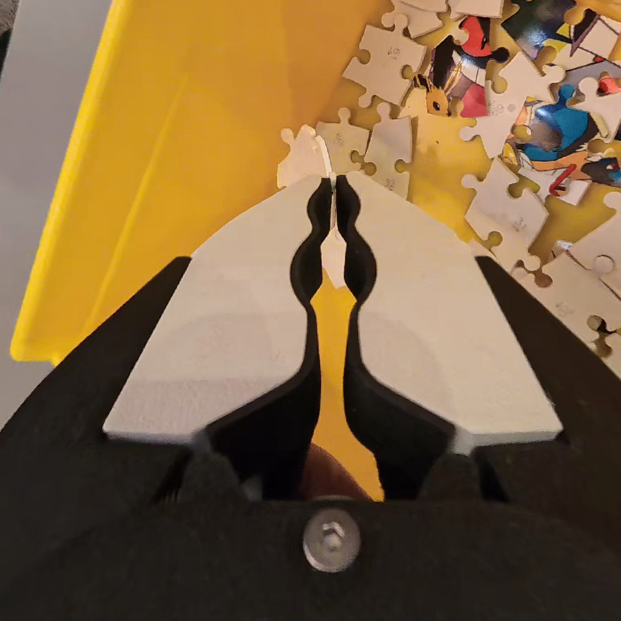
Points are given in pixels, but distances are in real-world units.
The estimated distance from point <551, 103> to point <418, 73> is 50 mm.
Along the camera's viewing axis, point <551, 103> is 140 mm out.
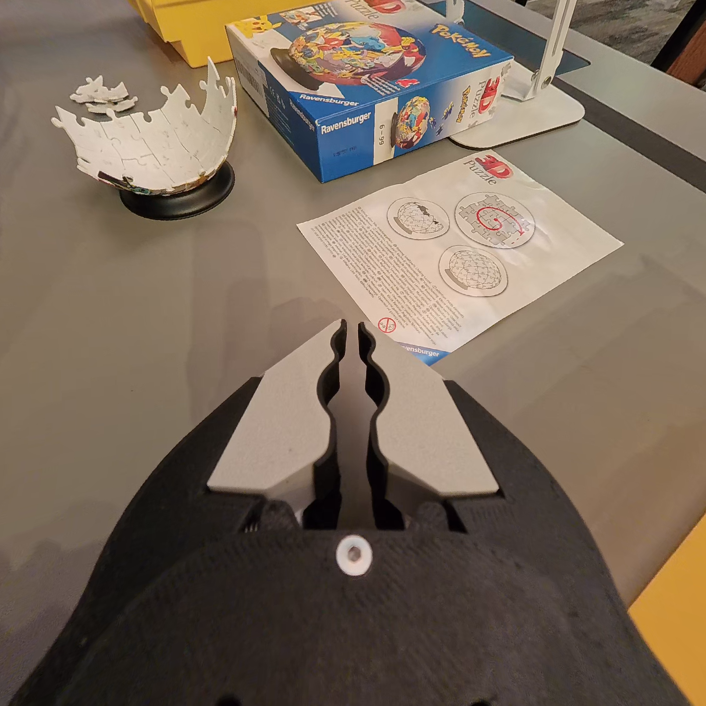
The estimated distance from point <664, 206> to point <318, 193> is 297 mm.
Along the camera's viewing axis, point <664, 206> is 254 mm out.
